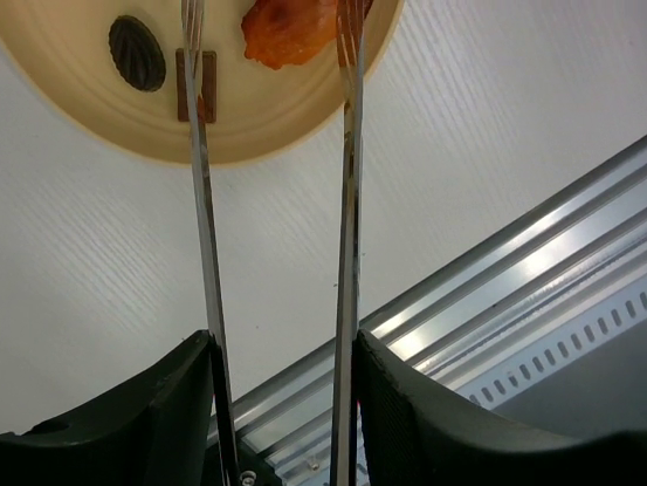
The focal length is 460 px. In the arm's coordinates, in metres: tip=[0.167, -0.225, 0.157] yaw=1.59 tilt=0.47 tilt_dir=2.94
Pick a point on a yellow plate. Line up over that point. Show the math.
Yellow plate: at (55, 38)
Where the gripper would land: (258, 218)
Gap right in the image: about -0.098 m
Gap up in the image: about 0.101 m
Image right, in the arm's axes = (cos(yaw), sin(yaw)) = (cos(1.59), sin(1.59)) = (-0.019, 1.000)
Image up, in the arm's axes = (-sin(yaw), cos(yaw)) = (-1.000, -0.019)
Move = gap right * image right + gap up * image up = -0.098 * (-0.019, 1.000) + 0.101 * (-1.000, -0.019) = (-0.099, -0.100) m
Target = tip + move = (0.167, -0.225) + (-0.099, -0.100) = (0.068, -0.325) m
Length of the move = sqrt((-0.099)^2 + (-0.100)^2) = 0.141 m
Already lined up (within 0.02 m)? 0.141 >= 0.02, so no
